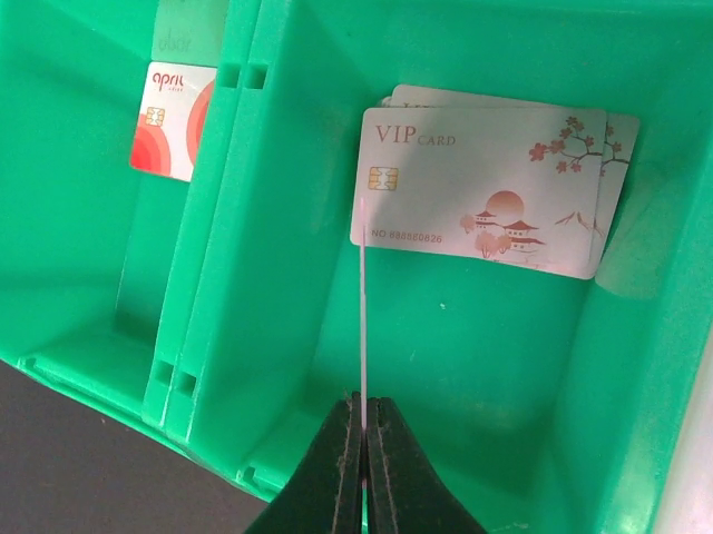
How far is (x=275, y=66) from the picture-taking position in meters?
0.116

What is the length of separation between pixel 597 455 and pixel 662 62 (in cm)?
9.8

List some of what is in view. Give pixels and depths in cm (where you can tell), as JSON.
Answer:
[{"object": "green tray", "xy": [279, 278], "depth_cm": 14.5}, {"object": "thin card", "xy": [363, 300]}, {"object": "red-and-white card", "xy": [173, 106], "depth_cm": 21.0}]

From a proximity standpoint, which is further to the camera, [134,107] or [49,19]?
[134,107]

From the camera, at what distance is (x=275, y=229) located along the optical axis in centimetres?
13.5

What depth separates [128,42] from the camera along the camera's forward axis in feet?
0.639

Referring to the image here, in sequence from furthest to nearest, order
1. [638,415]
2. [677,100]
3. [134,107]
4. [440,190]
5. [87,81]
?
[134,107], [87,81], [440,190], [677,100], [638,415]

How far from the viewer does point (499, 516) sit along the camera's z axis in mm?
155

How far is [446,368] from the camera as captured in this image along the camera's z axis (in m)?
0.174

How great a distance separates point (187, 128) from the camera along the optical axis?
0.209 meters

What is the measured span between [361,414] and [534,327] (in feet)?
0.338

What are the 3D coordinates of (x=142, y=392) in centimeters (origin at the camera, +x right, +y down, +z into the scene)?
(-9.0, 5.3, 18.5)

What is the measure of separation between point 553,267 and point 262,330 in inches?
4.02

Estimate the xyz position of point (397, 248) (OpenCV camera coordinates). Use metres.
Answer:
(0.017, -0.008, 0.169)

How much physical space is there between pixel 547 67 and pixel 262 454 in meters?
0.159

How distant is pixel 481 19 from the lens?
108 mm

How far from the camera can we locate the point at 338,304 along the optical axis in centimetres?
18.8

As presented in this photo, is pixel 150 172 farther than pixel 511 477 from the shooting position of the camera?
Yes
